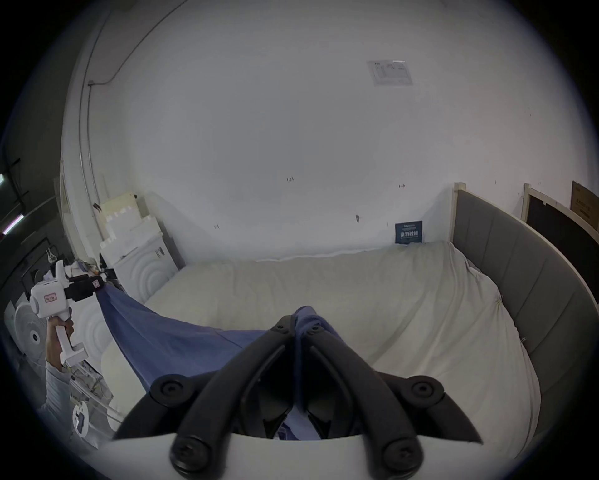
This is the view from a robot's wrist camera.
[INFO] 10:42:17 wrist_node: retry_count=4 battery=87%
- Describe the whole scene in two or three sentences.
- A bed with a cream cover stands against a white wall, with a grey padded headboard on the right. In the foreground, black gripper fingers hold part of a blue cloth, which stretches left towards another gripper device held by a person. White drawer units stand at the left end of the bed.
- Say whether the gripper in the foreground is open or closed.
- The gripper is closed on a piece of blue cloth.
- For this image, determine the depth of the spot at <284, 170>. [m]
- 0.953 m
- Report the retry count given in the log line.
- The retry count is 4.
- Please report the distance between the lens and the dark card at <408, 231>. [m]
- 0.947 m
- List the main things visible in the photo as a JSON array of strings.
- ["bed with cream cover", "grey padded headboard", "blue cloth", "black gripper fingers", "white handheld gripper device", "person's hand", "white wall", "paper on the wall", "small dark sign", "white drawer units"]
